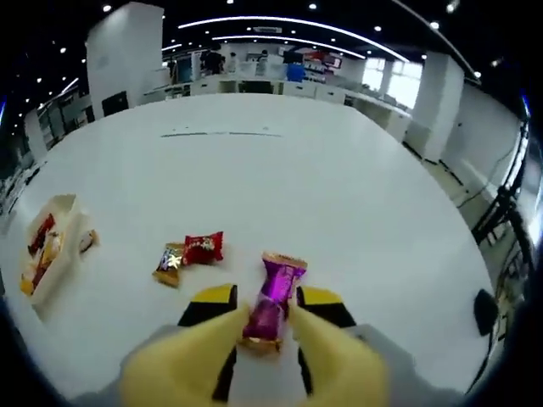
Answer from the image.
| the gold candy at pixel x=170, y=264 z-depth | 13.6cm |
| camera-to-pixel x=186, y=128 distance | 39.0cm |
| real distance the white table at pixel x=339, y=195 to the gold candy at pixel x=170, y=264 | 22.1cm |
